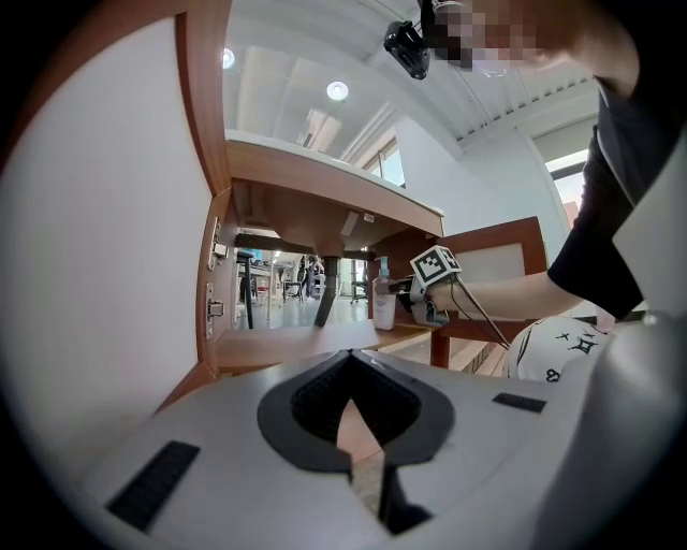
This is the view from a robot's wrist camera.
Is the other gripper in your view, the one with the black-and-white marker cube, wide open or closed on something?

It looks closed on a pump bottle.

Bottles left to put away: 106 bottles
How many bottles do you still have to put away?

You have 106 bottles left to put away.

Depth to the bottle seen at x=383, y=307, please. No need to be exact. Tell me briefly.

Roughly 0.41 m from the viewpoint.

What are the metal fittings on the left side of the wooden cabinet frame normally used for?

They are hinges, which let a cabinet door swing open and shut.

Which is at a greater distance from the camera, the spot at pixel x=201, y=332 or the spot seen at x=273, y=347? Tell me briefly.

The spot seen at x=273, y=347 is the more distant one.

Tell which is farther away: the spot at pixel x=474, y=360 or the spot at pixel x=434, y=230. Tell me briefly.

The spot at pixel x=474, y=360 lies farther out.

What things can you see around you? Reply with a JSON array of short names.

["wooden cabinet", "open cabinet doors", "metal hinges", "pump bottle", "pipe", "marker cube", "person", "ceiling lights", "window"]

